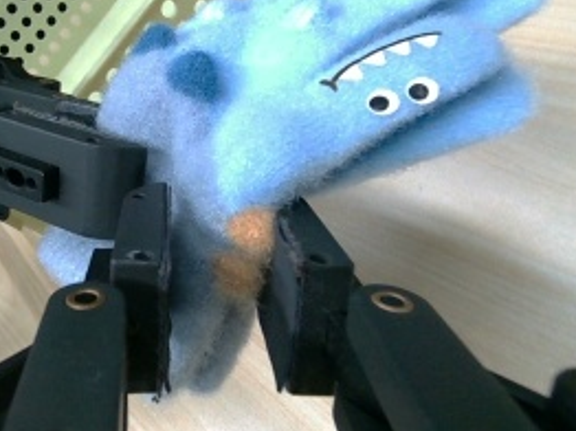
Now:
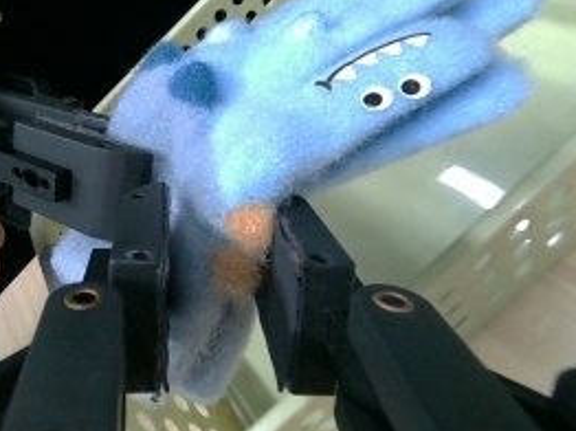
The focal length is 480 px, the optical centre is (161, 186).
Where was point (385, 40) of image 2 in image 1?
moved
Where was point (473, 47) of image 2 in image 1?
moved
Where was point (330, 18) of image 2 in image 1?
moved
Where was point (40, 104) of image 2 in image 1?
moved
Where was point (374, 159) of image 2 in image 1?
moved
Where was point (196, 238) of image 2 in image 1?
moved
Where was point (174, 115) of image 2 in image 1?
moved
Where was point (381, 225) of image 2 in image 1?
hidden
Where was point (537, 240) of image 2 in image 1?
hidden
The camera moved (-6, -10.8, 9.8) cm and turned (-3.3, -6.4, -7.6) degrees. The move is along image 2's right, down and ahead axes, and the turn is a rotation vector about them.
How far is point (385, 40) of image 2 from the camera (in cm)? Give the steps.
Match in image 1: it moved, so can't triangulate
Depth by eye ~ 8.7 cm
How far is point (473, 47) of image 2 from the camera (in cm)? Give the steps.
Match in image 1: it moved, so can't triangulate
Depth by eye ~ 8.0 cm
